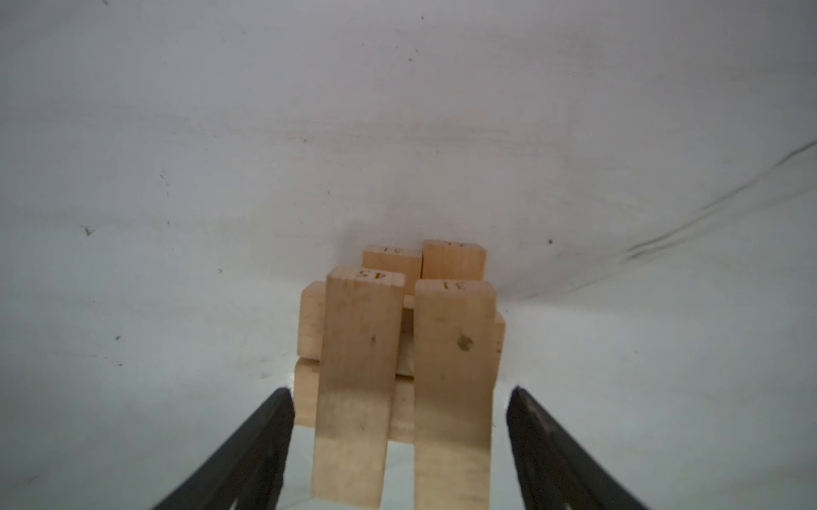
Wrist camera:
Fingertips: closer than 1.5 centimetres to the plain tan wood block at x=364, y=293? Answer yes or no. no
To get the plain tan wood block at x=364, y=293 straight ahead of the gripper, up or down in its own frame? up
